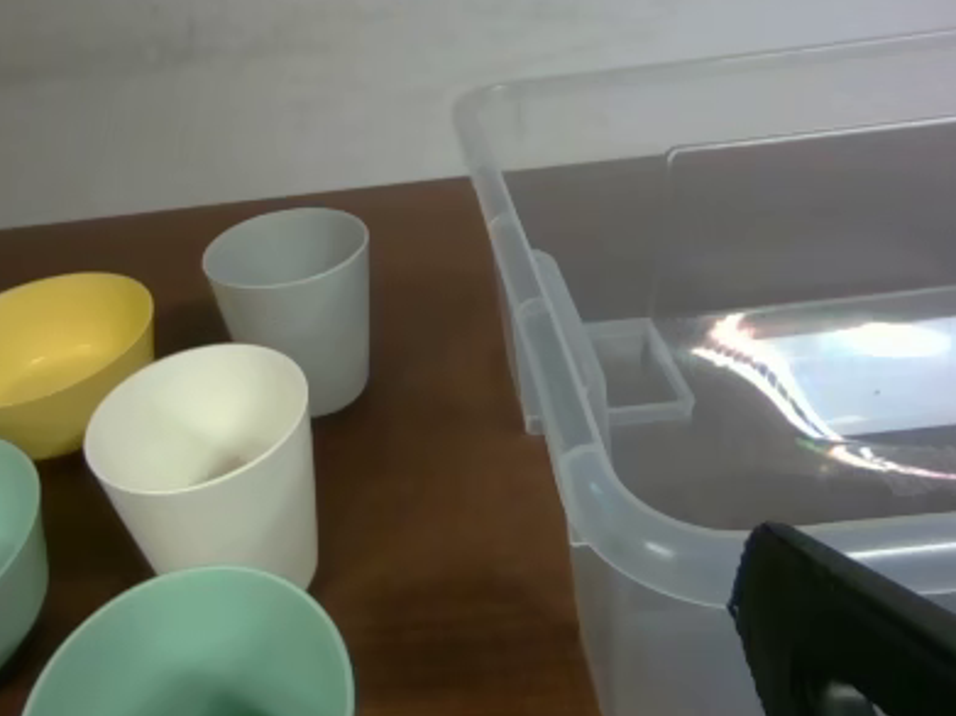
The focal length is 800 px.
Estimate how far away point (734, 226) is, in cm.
37.4
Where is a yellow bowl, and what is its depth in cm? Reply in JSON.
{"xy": [18, 365], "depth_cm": 44.4}
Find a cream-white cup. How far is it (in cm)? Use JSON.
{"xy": [199, 431], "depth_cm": 30.9}
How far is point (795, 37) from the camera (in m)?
0.57
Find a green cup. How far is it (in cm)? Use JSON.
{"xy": [209, 651], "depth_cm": 21.5}
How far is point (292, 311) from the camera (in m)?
0.34
